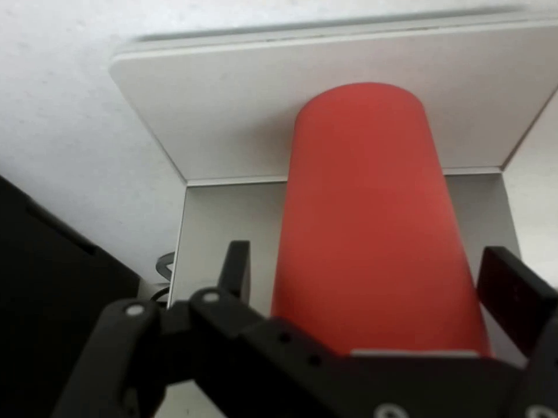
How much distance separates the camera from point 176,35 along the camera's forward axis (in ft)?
0.626

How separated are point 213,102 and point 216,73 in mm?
18

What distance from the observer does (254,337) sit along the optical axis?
0.092m

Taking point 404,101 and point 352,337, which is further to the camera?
point 404,101

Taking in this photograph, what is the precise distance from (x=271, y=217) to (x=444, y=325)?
0.135 m

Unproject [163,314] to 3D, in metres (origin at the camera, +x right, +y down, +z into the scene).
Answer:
(-0.031, 0.029, 0.116)

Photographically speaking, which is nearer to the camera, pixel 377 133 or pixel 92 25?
pixel 377 133

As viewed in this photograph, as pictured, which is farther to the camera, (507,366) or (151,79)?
(151,79)

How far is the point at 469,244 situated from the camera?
216mm

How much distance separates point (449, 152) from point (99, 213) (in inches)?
11.14

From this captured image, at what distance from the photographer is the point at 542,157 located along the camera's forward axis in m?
0.261

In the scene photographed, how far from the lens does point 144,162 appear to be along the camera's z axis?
0.289 metres

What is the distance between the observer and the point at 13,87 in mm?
228

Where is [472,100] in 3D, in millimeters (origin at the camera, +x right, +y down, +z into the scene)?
(85, -48, 186)

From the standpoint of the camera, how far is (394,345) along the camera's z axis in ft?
0.386

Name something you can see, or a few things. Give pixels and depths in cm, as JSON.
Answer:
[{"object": "pale tray", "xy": [238, 92], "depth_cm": 19.0}, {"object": "orange cup", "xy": [369, 221], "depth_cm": 14.0}]

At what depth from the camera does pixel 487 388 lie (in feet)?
0.282

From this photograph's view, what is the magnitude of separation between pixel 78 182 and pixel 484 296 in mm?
281
